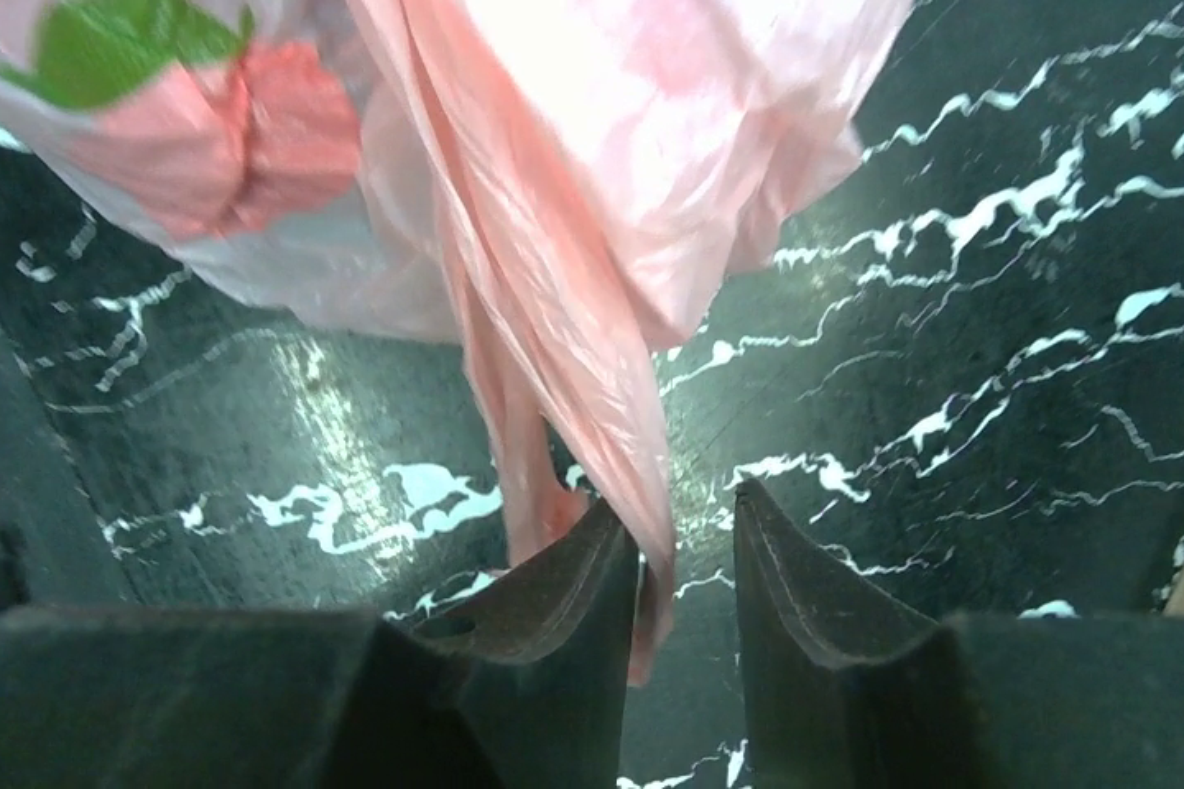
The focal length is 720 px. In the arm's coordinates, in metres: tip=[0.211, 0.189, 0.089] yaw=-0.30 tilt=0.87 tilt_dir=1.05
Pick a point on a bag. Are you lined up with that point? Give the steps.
Bag: pixel (495, 181)
Where the gripper would land if lowered vertically: (622, 457)
Error right in the picture: about -0.038 m
Error up in the picture: about 0.054 m
Picture right, in the arm's axes = (cos(yaw), sin(yaw)) = (cos(-0.30), sin(-0.30)) = (0.955, -0.296)
Picture up, in the arm's axes = (-sin(yaw), cos(yaw)) = (0.296, 0.955)
Move = error right * picture right + error up * picture up = -0.038 * (0.955, -0.296) + 0.054 * (0.296, 0.955) = (-0.020, 0.063) m
Goal = tip + move = (0.211, 0.189) + (-0.020, 0.063) = (0.191, 0.252) m
Distance to move = sqrt((-0.020)^2 + 0.063^2) = 0.066 m
Lined up (within 0.02 m)? 0.066 >= 0.02, so no
